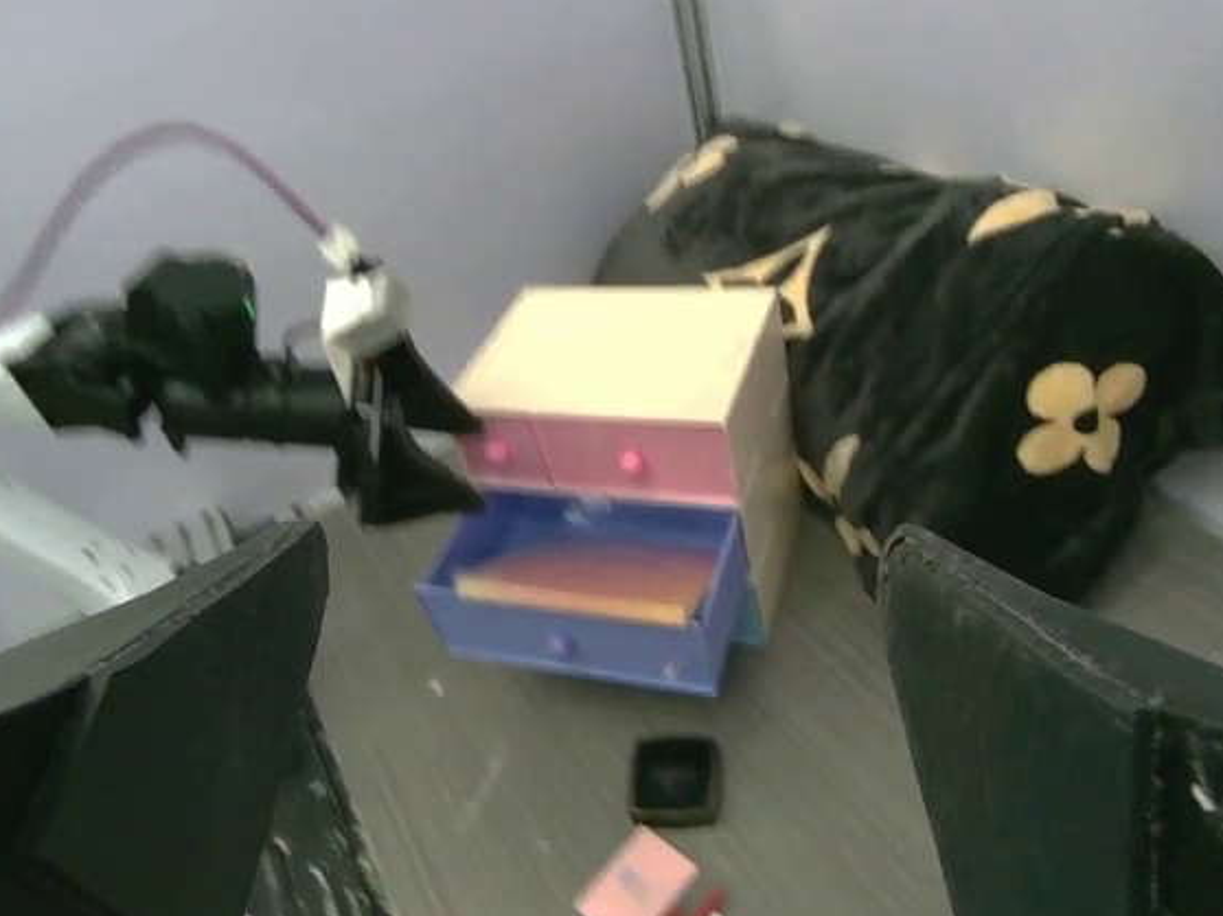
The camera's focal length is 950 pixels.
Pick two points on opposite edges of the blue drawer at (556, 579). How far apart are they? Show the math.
True size ~ 23.8 cm
Edge pixels: (436, 562), (742, 606)
Size in the image = sqrt((742 - 436)**2 + (606 - 562)**2) = 309 px
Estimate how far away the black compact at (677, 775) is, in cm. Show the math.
True size ~ 6.5 cm
Edge pixels: (677, 737), (677, 827)
Size in the image = 827 - 737 = 90 px
Distance from the camera = focal length * true size / size in the image = 950 * 6.5 / 90 = 68.6 cm
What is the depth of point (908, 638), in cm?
13.4
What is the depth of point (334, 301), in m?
0.568
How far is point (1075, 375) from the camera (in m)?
0.687
